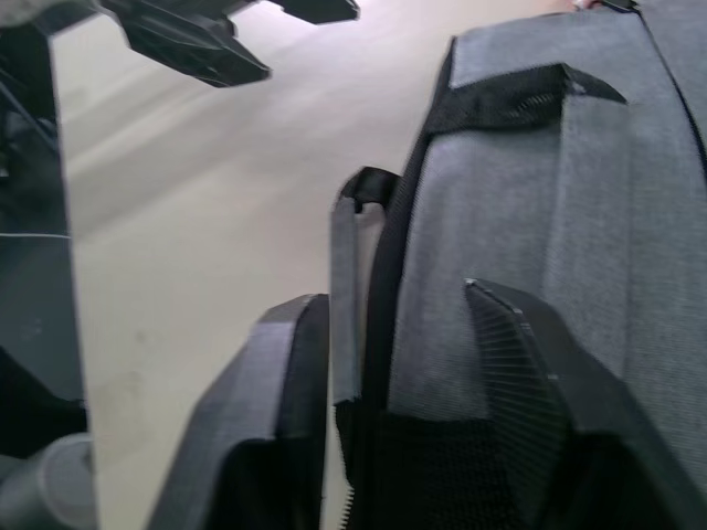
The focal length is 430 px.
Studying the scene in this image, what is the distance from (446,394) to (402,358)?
0.02 m

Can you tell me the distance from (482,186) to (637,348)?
66 mm

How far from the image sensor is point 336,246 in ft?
0.66

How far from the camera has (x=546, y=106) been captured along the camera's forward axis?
5.87 inches

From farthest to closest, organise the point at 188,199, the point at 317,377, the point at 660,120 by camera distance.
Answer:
the point at 188,199, the point at 660,120, the point at 317,377

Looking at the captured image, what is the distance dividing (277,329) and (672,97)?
17.8 cm

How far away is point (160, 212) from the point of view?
0.28 metres

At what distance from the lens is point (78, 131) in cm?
37.8

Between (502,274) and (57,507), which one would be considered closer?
(502,274)

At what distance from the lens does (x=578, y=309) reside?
0.347ft

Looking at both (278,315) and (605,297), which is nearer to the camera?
(278,315)

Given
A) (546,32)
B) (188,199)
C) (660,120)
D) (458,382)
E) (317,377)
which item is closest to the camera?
(317,377)

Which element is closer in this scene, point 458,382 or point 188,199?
point 458,382

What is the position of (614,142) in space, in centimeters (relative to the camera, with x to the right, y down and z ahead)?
(8.4, -3.8, 13.7)

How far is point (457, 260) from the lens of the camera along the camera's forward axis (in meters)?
0.13

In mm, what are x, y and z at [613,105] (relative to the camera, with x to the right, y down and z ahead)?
(90, -54, 147)

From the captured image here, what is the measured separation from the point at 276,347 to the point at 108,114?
399 millimetres

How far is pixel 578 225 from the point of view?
0.12 metres

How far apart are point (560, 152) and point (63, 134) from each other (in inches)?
16.24

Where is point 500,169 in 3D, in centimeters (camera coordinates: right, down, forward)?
(5.0, -3.1, 14.4)

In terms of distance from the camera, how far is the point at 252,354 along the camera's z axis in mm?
70

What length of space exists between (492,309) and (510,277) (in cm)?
3.6

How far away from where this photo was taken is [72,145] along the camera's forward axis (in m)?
0.37
